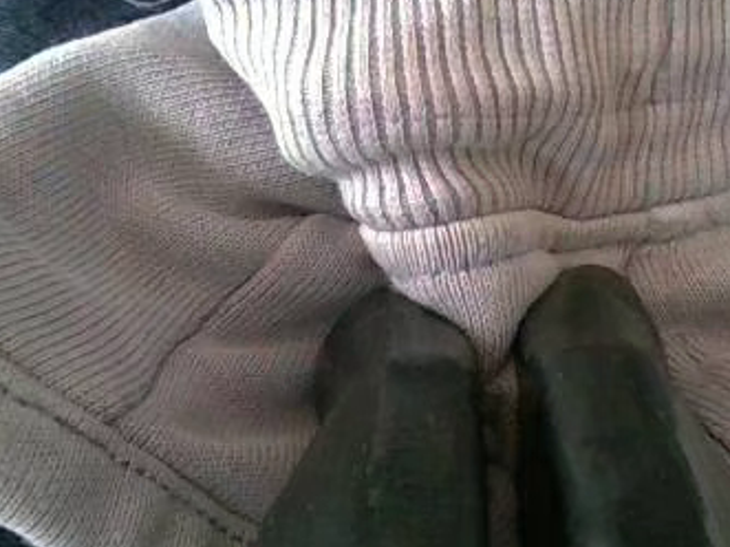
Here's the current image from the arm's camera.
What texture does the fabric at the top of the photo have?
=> It has raised parallel ribs, like ribbed knitting.
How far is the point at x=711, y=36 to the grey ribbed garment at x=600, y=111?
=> Looks like 1.3cm.
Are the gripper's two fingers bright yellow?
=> No, they are dark, almost black.
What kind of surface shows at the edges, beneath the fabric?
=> A dark surface shows at the corners on the left side.
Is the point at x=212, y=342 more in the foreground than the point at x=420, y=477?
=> nope
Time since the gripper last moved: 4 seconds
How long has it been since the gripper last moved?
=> It has been 4 seconds since the gripper last moved.
